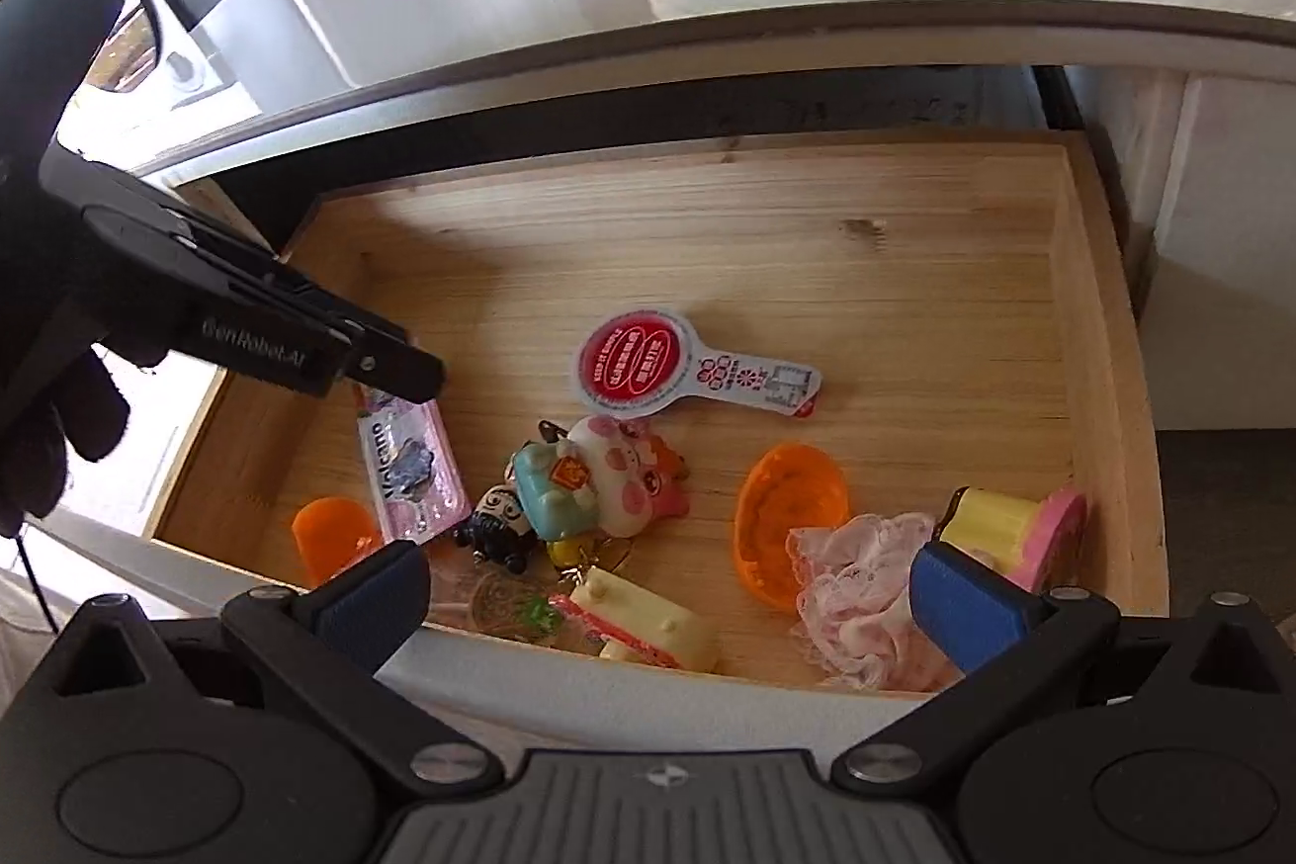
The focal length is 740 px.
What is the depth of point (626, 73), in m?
0.207
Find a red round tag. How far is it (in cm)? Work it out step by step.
Position in the image: (647, 353)
Opposite edges: (576, 365), (791, 361)
Size in pixels = √((791 − 576)² + (365 − 361)²) = 215 px
Actual size ≈ 9.4 cm
Depth = focal length × actual size ÷ size in pixels = 740 × 9.4 ÷ 215 = 32.4 cm
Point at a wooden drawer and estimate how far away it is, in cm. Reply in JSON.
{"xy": [1101, 318], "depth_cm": 21.6}
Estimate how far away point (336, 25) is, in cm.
27.3
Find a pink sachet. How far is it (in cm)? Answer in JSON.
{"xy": [410, 466], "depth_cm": 32.2}
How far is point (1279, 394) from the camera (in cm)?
25.7
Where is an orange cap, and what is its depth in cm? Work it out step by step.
Position in the image: (791, 506)
Opposite edges: (746, 590), (823, 451)
Size in pixels = √((823 − 746)² + (590 − 451)²) = 159 px
Actual size ≈ 5.6 cm
Depth = focal length × actual size ÷ size in pixels = 740 × 5.6 ÷ 159 = 26.1 cm
